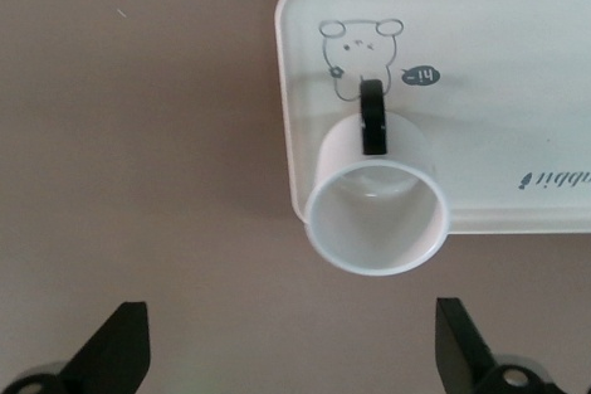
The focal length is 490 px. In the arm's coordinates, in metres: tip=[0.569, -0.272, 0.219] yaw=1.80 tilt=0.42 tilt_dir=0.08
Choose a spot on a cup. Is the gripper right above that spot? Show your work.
Cup: at (377, 209)
Spot straight below the gripper: (329, 64)
Gap right in the image ≈ 0.039 m
Gap up in the image ≈ -0.121 m
Image right, in the arm's axes = (cos(yaw), sin(yaw)) = (cos(1.80), sin(1.80)) = (-0.227, 0.974)
Image up, in the arm's axes = (-sin(yaw), cos(yaw)) = (-0.974, -0.227)
Move = gap right * image right + gap up * image up = 0.039 * (-0.227, 0.974) + (-0.121) * (-0.974, -0.227) = (0.109, 0.065) m
Goal = tip + move = (0.569, -0.272) + (0.109, 0.065) = (0.678, -0.207) m
Distance to move = sqrt(0.109^2 + 0.065^2) = 0.127 m
Lined up (within 0.02 m)? 0.127 >= 0.02, so no
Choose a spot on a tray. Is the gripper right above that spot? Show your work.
Tray: at (548, 71)
Spot straight below the gripper: (329, 64)
Gap right in the image ≈ 0.161 m
Gap up in the image ≈ -0.006 m
Image right, in the arm's axes = (cos(yaw), sin(yaw)) = (cos(1.80), sin(1.80)) = (-0.227, 0.974)
Image up, in the arm's axes = (-sin(yaw), cos(yaw)) = (-0.974, -0.227)
Move = gap right * image right + gap up * image up = 0.161 * (-0.227, 0.974) + (-0.006) * (-0.974, -0.227) = (-0.031, 0.158) m
Goal = tip + move = (0.569, -0.272) + (-0.031, 0.158) = (0.538, -0.114) m
Distance to move = sqrt((-0.031)^2 + 0.158^2) = 0.161 m
Lined up (within 0.02 m)? 0.161 >= 0.02, so no
